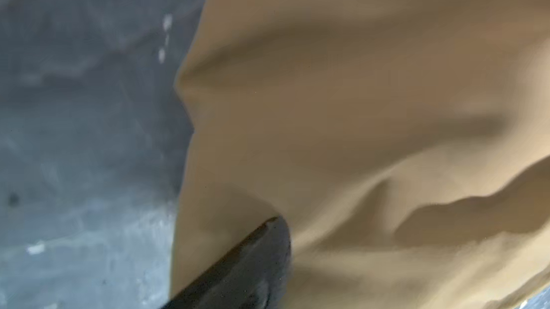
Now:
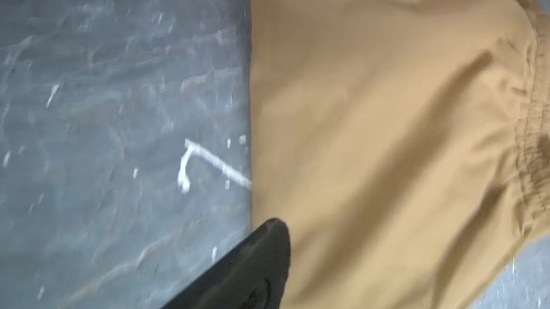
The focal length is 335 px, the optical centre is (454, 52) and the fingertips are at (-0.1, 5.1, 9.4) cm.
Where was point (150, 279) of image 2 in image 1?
[36, 42]
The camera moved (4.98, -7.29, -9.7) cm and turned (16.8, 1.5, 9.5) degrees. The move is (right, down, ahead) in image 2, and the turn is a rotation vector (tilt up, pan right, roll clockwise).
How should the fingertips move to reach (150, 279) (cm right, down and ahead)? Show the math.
Match in image 1: (36, 42)
Lens distortion: small
Corrected for the turn = (36, 42) rotated by (-16.8, -1.5, -9.5) degrees = (-5, 223)
Parallax in x = -5 - 150 = -155 px
Pixels from centre = -5 - 454 = -459 px
Depth = (focal length * move right - pixels from centre * move ahead) / parallax = (335 * 4.98 - (-459) * (-9.7)) / (-155) = (1668.3 - 4452.3) / (-155) = -2784 / (-155) = 18.0 cm
Right of the camera: about -16.3 cm
Down from the camera: about 11.5 cm
From the fingertips = (right, down, depth) - fingertips = (-16.3, 11.5, 18.0) - (-0.1, 5.1, 9.4) = (-16.2, 6.4, 8.6) cm
Between the fingers? no
